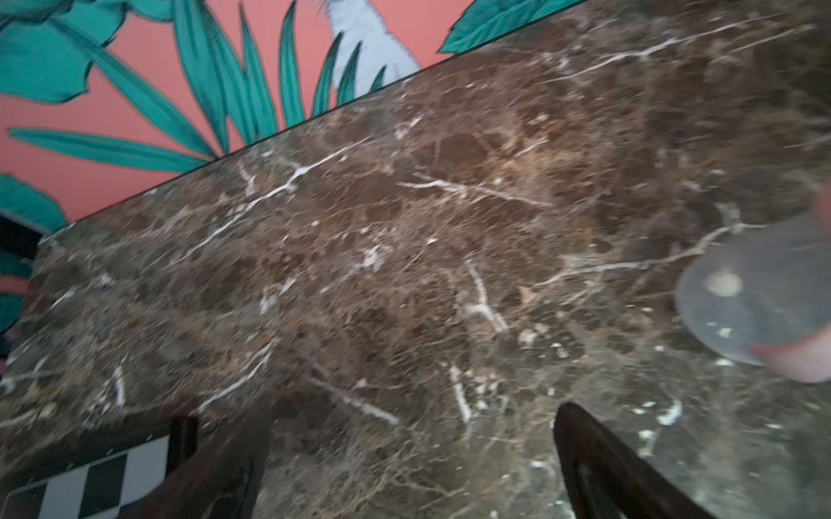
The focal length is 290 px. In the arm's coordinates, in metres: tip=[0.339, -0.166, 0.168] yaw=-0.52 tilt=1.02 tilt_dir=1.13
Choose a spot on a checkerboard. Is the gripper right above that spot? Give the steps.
Checkerboard: at (96, 489)
Where the gripper would land: (435, 431)
Error right in the picture ≈ -0.246 m
Error up in the picture ≈ -0.034 m
Picture right, in the arm's axes = (cos(yaw), sin(yaw)) = (cos(-0.52), sin(-0.52)) = (0.868, -0.497)
Picture up, in the arm's axes = (-sin(yaw), cos(yaw)) = (0.497, 0.868)
Move = error right × picture right + error up × picture up = -0.246 × (0.868, -0.497) + (-0.034) × (0.497, 0.868) = (-0.230, 0.093) m
New position = tip + move = (0.339, -0.166) + (-0.230, 0.093) = (0.109, -0.073) m
Length of the move = √((-0.230)² + 0.093²) = 0.248 m
Lined up (within 0.02 m)? 0.248 ≥ 0.02, so no
